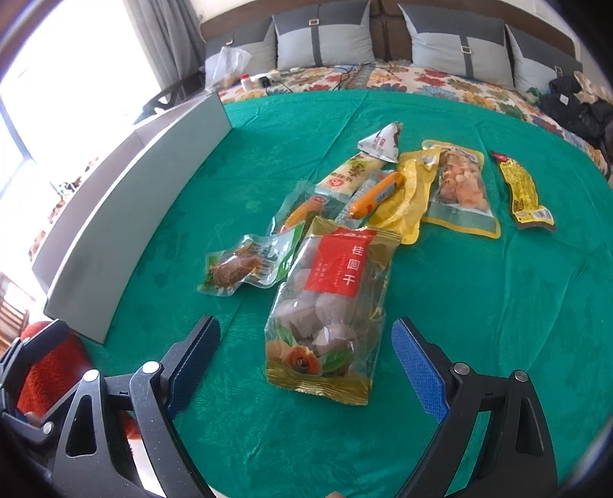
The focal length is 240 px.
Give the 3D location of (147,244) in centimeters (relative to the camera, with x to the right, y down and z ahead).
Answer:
(-22.7, -1.3, 29.0)

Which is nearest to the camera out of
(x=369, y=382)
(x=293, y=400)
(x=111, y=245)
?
(x=369, y=382)

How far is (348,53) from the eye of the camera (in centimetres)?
83.8

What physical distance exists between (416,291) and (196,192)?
0.328 metres

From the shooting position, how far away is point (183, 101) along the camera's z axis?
4.202ft

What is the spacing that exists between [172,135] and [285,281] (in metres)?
0.323

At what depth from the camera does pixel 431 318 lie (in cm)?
15.8

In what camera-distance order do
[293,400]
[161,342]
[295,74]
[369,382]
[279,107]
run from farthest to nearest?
[295,74], [279,107], [161,342], [293,400], [369,382]

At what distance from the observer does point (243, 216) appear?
10.65 inches

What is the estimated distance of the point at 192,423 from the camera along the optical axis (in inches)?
5.73

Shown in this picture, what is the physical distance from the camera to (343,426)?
13.0 centimetres

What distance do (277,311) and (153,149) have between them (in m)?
0.307

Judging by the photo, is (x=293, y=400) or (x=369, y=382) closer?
(x=369, y=382)

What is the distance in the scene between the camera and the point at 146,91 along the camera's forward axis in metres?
1.233

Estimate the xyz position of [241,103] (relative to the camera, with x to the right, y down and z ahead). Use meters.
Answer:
(-0.176, -0.428, 0.560)

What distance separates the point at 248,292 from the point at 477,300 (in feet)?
0.663

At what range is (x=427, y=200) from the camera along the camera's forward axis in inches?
7.59

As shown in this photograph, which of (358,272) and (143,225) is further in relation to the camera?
(143,225)

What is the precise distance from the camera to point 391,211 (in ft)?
0.687

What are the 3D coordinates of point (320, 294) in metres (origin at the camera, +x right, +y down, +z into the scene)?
(0.010, 0.024, 0.136)

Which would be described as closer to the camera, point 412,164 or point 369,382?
point 369,382

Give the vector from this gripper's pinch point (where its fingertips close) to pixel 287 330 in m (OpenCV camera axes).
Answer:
(-0.011, 0.009, 0.005)

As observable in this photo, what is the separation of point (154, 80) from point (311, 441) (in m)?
2.139

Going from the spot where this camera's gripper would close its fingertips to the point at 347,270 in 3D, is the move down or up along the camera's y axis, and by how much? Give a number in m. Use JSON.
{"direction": "up", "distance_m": 0.026}

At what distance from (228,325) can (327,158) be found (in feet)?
0.794

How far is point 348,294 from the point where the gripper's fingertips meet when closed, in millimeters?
28

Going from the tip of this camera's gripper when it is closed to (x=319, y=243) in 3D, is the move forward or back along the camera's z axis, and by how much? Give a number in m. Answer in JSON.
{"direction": "forward", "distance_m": 0.030}
